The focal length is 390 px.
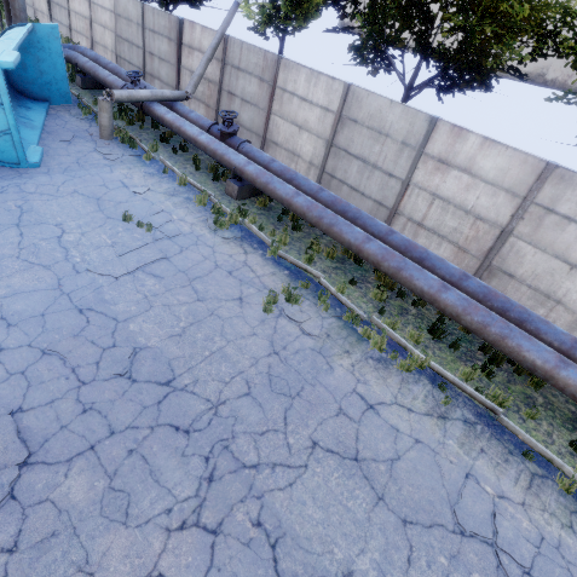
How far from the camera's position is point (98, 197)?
33.7 ft

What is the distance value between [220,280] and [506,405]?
6.33m

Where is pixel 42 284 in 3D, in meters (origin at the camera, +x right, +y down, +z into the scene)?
(-4.94, -0.09, 7.49)

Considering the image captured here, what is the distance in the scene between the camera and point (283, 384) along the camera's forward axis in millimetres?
7175

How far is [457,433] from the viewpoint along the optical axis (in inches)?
289

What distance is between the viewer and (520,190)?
9.42 m

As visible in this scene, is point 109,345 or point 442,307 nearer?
point 109,345

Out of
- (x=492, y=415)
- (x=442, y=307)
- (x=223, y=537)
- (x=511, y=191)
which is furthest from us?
(x=511, y=191)

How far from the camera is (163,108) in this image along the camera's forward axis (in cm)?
1321

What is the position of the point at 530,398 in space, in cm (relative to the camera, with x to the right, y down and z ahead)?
(493, 222, 846)

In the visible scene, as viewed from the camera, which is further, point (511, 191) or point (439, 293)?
point (511, 191)

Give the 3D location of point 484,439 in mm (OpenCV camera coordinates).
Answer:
(3476, 2670, 7380)

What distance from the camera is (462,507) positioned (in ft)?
20.6

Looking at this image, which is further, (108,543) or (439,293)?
(439,293)

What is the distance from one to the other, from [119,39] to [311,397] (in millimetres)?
20552

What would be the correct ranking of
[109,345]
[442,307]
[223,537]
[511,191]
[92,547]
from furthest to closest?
[511,191], [442,307], [109,345], [223,537], [92,547]

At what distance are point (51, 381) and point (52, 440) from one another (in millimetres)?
1021

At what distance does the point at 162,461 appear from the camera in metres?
5.64

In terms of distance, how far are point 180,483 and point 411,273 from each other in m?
6.15

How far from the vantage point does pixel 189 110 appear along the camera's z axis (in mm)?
13676

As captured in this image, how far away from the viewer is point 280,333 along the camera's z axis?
8099mm

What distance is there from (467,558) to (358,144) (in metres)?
10.1

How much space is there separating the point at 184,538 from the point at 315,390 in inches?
123
